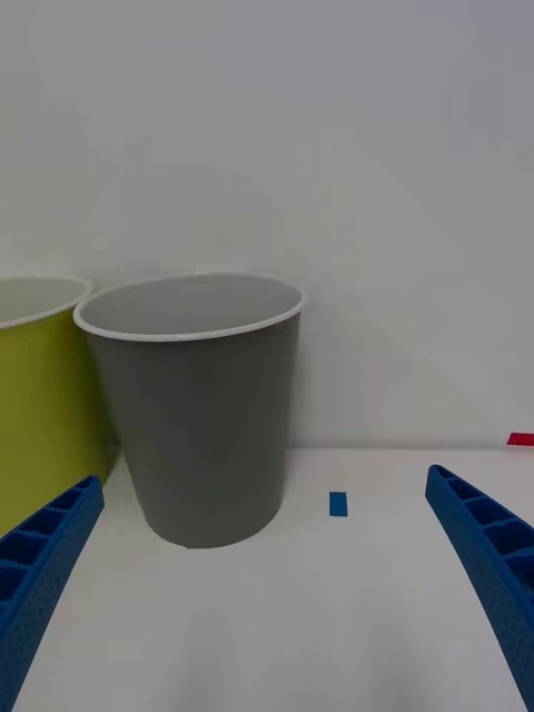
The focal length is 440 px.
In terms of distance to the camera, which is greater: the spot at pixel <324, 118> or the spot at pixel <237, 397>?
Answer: The spot at pixel <324, 118>.
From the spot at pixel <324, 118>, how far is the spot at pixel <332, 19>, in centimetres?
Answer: Around 8.0 cm.
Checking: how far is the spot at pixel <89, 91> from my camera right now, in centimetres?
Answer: Around 43.4 cm.
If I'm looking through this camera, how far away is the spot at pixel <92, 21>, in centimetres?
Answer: Around 41.3 cm.
